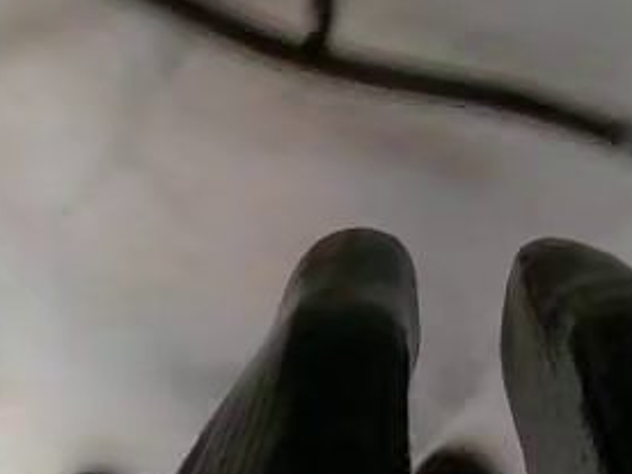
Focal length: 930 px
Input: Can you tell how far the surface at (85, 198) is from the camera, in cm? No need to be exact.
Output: 73
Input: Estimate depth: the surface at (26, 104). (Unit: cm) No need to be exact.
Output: 77
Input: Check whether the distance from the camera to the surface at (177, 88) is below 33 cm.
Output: No
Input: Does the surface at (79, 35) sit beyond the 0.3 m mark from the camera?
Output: Yes
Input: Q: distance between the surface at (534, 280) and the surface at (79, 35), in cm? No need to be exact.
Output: 76
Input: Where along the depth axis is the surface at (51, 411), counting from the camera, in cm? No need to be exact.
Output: 69
